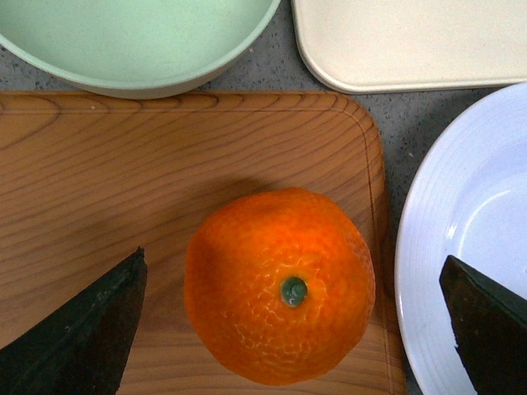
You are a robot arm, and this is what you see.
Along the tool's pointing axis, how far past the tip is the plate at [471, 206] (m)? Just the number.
0.098
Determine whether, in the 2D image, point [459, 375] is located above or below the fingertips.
Below.
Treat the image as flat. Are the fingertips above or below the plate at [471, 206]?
Below.
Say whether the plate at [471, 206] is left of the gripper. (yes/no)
No.
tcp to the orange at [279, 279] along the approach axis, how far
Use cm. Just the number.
0.5
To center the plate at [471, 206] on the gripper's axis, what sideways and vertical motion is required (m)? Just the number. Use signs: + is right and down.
0.116, 0.038
